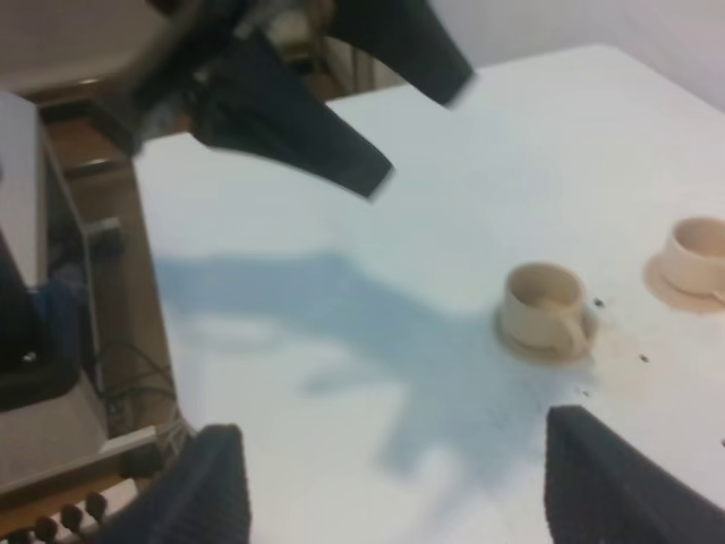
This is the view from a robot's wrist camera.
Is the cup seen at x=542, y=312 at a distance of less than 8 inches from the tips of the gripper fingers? no
